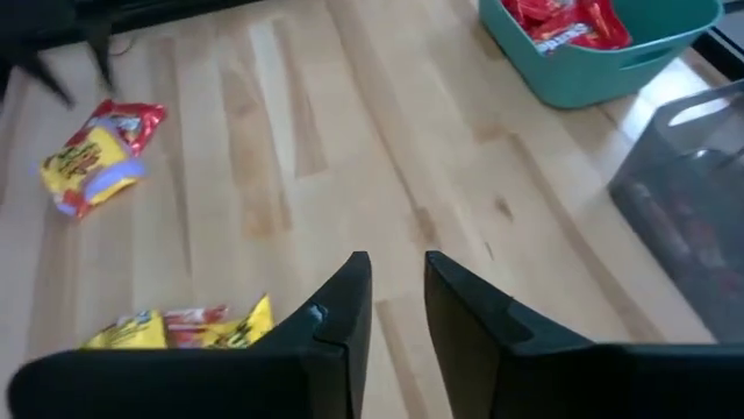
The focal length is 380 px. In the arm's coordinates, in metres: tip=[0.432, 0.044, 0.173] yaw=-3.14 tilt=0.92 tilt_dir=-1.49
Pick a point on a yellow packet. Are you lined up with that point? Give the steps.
Yellow packet: pixel (137, 332)
Going straight down, the gripper lands at: (410, 370)
Error right in the image: about -0.187 m
Error up in the image: about 0.021 m
Image right, in the arm's axes = (cos(yaw), sin(yaw)) = (cos(-3.14), sin(-3.14)) = (-1.000, -0.002)
Image up, in the arm's axes = (-sin(yaw), cos(yaw)) = (0.002, -1.000)
Move = error right * image right + error up * image up = -0.187 * (-1.000, -0.002) + 0.021 * (0.002, -1.000) = (0.187, -0.021) m
New position = tip + move = (0.432, 0.044) + (0.187, -0.021) = (0.619, 0.023) m
Length of the move = sqrt(0.187^2 + (-0.021)^2) = 0.188 m
Lined up (within 0.02 m)? 0.188 >= 0.02, so no
